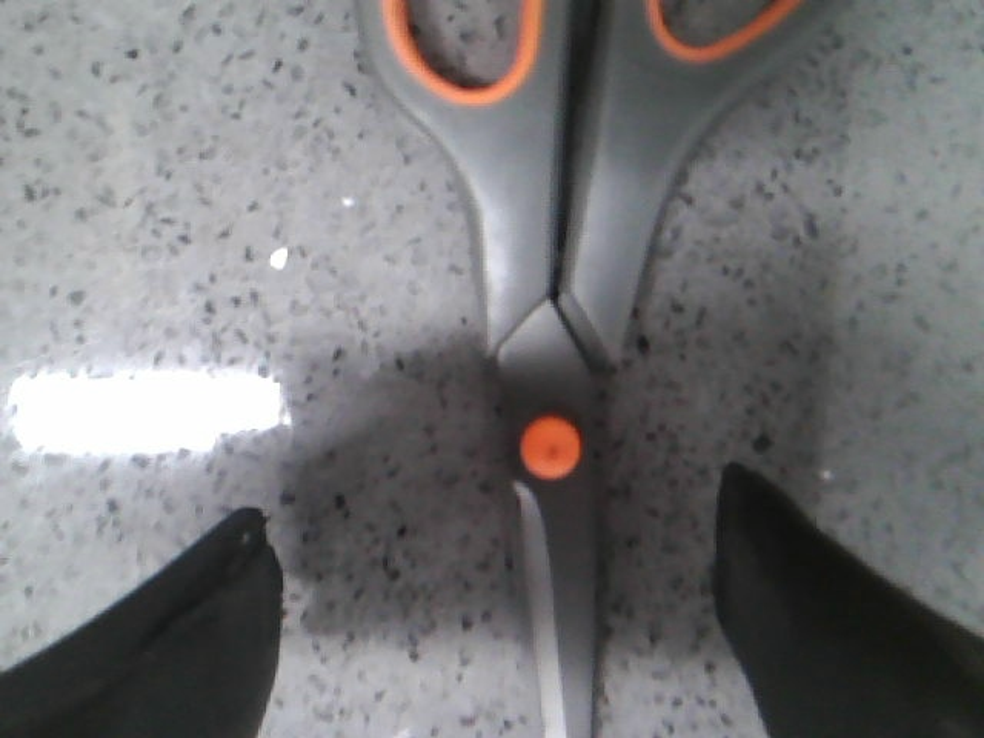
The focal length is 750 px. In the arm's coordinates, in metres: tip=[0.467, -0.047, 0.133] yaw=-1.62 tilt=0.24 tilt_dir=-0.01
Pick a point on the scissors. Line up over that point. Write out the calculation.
Scissors: at (565, 154)
Going straight down, the gripper lands at: (506, 522)
Error right in the image ≈ 0.010 m
Error up in the image ≈ 0.062 m
Image right, in the arm's axes = (cos(yaw), sin(yaw)) = (cos(-1.62), sin(-1.62)) = (-0.049, -0.999)
Image up, in the arm's axes = (-sin(yaw), cos(yaw)) = (0.999, -0.049)
Move = error right × image right + error up × image up = 0.010 × (-0.049, -0.999) + 0.062 × (0.999, -0.049) = (0.061, -0.013) m
New position = tip + move = (0.467, -0.047) + (0.061, -0.013) = (0.528, -0.060) m
Length of the move = √(0.061² + (-0.013)²) = 0.062 m
Lined up to begin with (within 0.02 m)? 0.062 ≥ 0.02, so no
